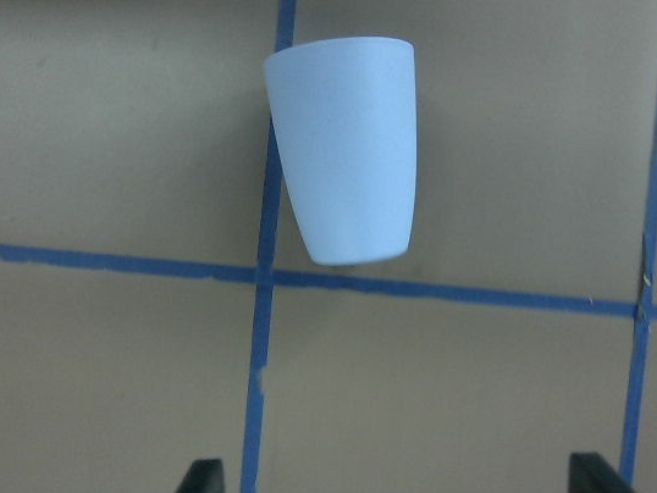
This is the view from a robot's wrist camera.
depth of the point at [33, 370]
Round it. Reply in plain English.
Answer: The depth of the point at [33, 370] is 13 inches.
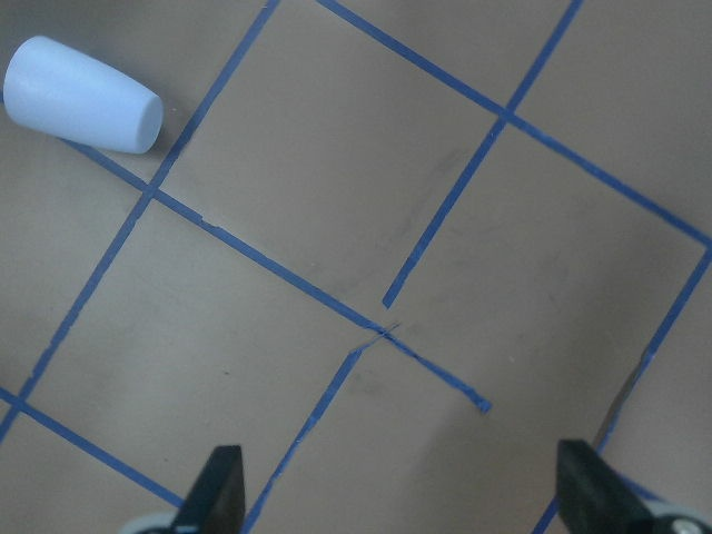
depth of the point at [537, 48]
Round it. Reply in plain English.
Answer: The depth of the point at [537, 48] is 19 inches.
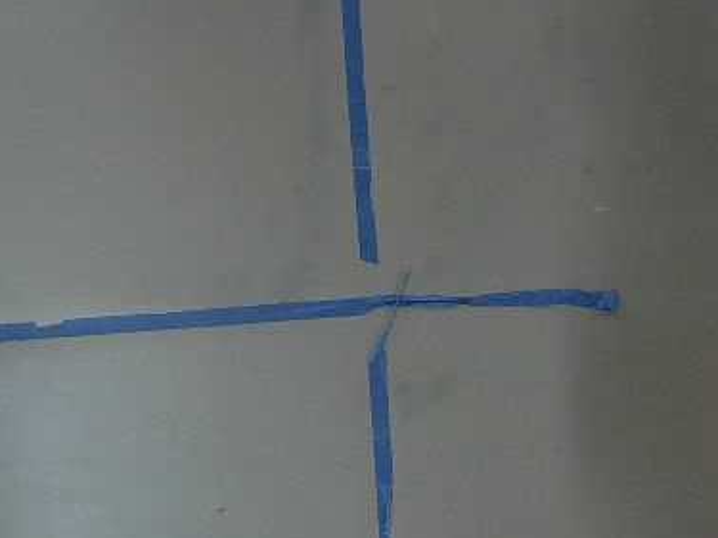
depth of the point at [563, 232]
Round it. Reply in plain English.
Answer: The depth of the point at [563, 232] is 20 inches.
